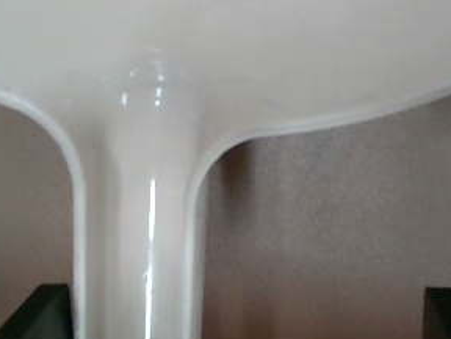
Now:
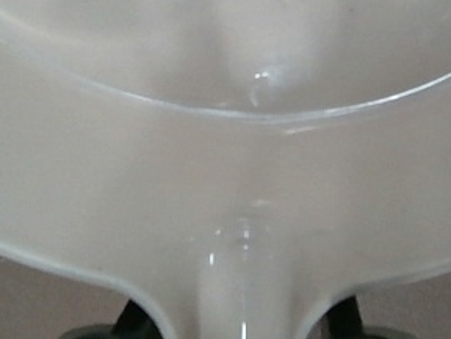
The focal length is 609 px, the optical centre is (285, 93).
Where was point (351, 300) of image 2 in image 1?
on the gripper
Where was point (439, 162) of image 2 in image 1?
out of view
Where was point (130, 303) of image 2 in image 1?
on the gripper
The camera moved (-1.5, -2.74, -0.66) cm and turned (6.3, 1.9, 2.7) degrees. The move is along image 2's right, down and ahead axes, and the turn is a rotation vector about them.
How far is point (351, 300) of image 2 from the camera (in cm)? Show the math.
In image 1: it moves with the camera, so can't triangulate
Depth ≈ 14.1 cm
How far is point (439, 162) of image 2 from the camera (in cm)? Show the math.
In image 1: out of view, so can't triangulate
Depth ≈ 16.0 cm
